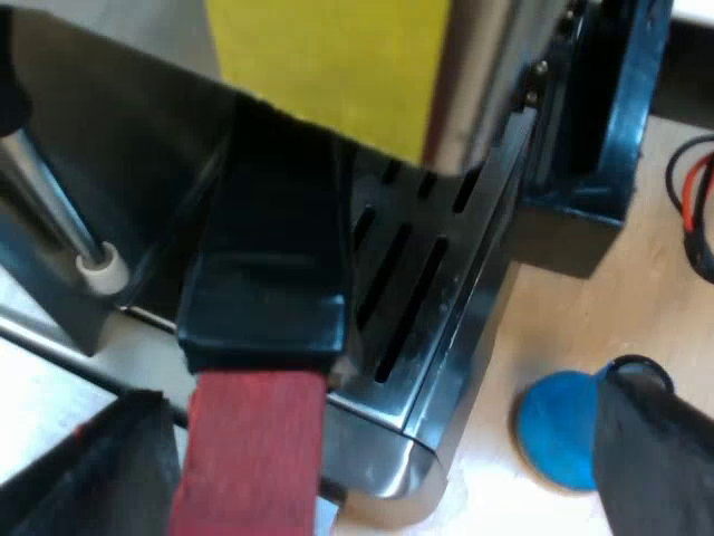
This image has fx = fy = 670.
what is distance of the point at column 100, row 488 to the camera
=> 9.2 centimeters
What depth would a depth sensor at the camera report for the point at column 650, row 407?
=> 10.1 centimeters
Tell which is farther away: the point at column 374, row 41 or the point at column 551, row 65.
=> the point at column 551, row 65
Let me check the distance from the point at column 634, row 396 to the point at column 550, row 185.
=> 4.2 centimeters
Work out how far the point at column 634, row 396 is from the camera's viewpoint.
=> 10.5 centimeters
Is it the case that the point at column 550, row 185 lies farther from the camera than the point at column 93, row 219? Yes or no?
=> no
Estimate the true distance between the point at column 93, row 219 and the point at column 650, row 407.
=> 17.1 centimeters
